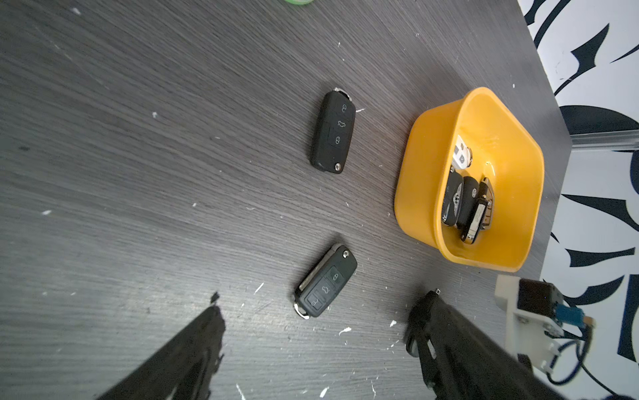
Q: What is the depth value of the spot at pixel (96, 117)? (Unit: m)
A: Roughly 0.127 m.
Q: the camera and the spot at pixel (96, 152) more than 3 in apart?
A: Yes.
